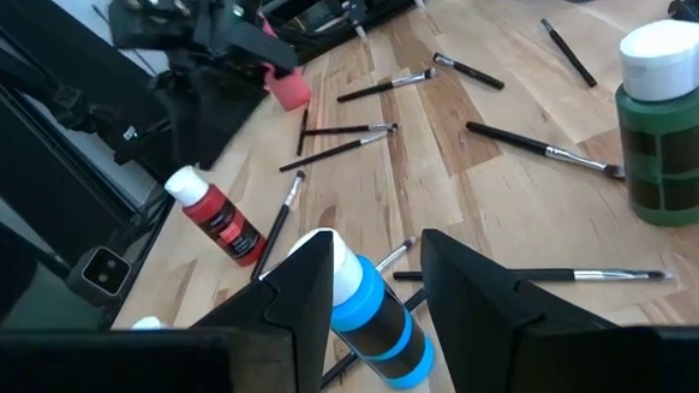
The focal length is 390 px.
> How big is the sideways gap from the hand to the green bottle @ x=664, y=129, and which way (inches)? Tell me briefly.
It's 4.9 inches right.
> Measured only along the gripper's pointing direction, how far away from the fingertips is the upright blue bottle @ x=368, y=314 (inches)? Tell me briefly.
1.7 inches ahead.
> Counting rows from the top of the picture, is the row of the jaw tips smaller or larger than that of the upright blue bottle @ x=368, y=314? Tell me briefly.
The row number is smaller for the jaw tips.
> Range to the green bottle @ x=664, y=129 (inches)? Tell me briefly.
It's 6.4 inches away.
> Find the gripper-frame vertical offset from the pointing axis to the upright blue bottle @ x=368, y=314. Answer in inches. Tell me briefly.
Go 2.4 inches down.
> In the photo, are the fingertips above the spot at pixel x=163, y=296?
Yes.
